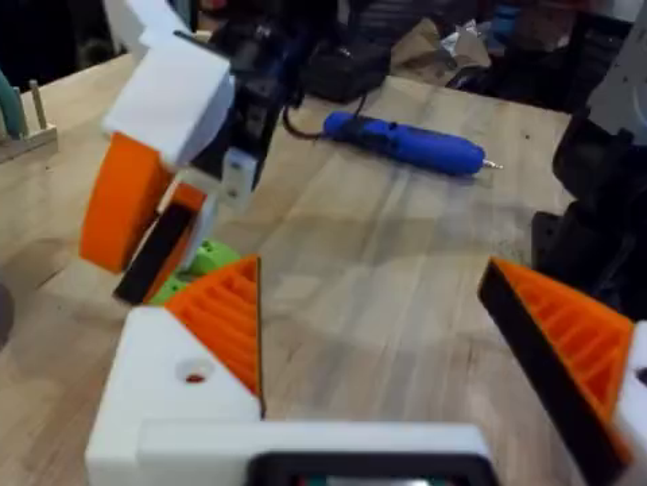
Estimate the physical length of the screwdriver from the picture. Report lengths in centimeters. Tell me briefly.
Around 24.4 cm, longest side.

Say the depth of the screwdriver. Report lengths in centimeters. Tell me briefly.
Roughly 61.1 cm from the viewpoint.

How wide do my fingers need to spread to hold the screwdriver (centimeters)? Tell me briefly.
Somewhere near 4.1 cm.

